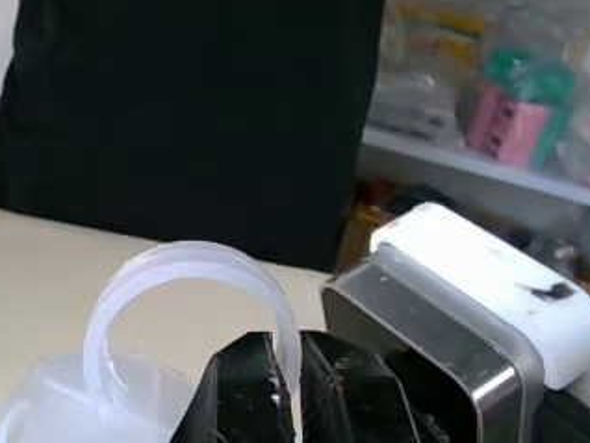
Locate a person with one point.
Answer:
[236, 37]

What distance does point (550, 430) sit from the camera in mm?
117

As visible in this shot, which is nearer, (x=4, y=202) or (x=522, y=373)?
(x=522, y=373)

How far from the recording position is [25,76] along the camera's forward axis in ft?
2.309

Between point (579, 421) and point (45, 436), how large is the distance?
81 mm

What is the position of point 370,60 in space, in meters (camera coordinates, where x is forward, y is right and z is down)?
(0.771, 0.074, -0.162)

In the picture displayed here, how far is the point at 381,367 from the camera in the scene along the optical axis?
85mm

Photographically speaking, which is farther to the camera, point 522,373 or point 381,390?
point 522,373

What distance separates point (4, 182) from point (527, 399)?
713 millimetres

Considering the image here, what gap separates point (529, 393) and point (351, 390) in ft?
0.162

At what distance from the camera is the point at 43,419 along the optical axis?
103mm

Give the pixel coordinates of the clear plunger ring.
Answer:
(182, 291)

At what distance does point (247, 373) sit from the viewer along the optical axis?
80 mm

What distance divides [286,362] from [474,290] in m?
0.035

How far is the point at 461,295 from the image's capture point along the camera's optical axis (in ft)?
0.401

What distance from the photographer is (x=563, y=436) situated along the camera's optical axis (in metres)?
0.116

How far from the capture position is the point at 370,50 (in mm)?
768

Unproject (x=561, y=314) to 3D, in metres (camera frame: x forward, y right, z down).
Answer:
(0.117, 0.041, 0.015)
